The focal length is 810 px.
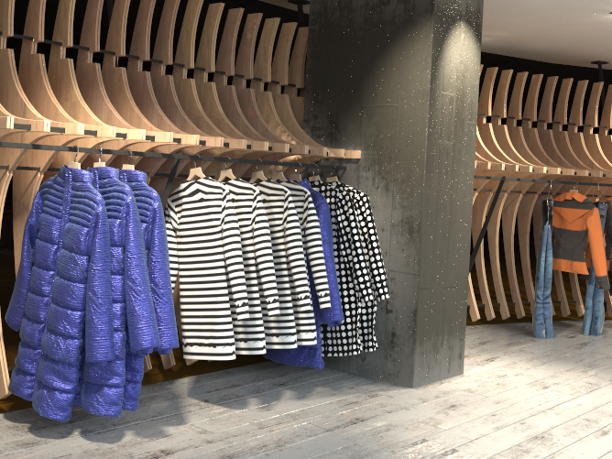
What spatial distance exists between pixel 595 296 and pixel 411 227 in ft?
10.2

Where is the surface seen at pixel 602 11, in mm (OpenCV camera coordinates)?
(2327, -1708, 6179)

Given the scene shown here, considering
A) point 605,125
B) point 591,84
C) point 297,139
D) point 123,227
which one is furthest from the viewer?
point 591,84

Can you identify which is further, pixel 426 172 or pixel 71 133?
pixel 426 172

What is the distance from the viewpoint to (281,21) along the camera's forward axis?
813cm

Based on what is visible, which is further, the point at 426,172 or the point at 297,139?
the point at 297,139

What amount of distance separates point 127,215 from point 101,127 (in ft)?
1.65

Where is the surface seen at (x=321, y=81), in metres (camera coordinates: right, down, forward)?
(0.11, -1.09, 5.90)

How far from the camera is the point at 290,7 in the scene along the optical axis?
6809mm

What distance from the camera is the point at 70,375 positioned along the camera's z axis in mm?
4088

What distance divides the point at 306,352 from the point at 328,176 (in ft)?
4.29

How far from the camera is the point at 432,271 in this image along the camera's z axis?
5465 mm

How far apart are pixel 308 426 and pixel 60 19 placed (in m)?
2.75

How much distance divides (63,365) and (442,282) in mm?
2591

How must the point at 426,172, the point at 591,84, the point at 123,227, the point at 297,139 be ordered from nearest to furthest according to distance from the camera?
1. the point at 123,227
2. the point at 426,172
3. the point at 297,139
4. the point at 591,84

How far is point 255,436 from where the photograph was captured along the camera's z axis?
429 cm

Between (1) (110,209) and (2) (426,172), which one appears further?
(2) (426,172)

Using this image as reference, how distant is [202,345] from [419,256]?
157 cm

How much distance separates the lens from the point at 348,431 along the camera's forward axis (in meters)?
4.45

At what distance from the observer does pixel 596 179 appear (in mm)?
8046

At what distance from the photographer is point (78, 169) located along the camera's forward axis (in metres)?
4.09

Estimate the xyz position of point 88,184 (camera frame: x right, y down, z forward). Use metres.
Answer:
(-1.07, -0.22, 4.04)

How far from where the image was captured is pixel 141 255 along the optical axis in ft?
13.3
